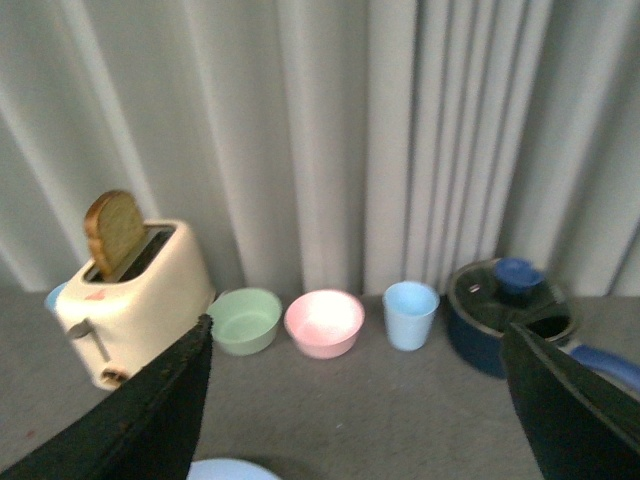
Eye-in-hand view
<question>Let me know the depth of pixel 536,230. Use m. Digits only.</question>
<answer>0.607</answer>
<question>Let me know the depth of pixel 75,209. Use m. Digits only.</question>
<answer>0.621</answer>
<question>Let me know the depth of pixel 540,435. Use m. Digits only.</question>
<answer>0.085</answer>
